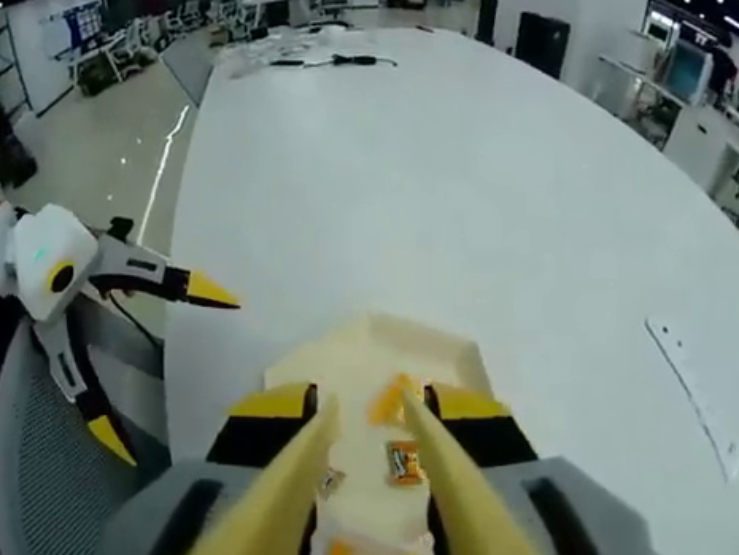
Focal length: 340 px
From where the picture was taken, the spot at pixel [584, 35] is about 65.6 in away.
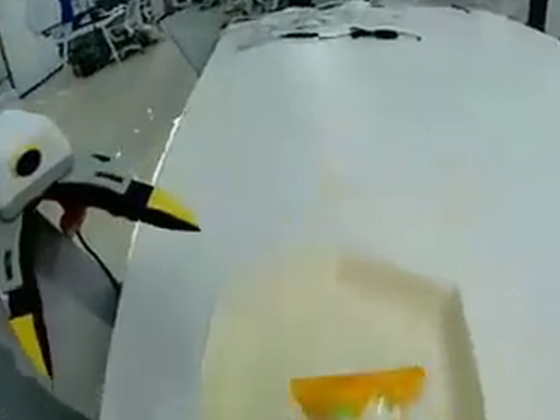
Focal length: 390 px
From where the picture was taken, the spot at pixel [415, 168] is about 18.6 in away.
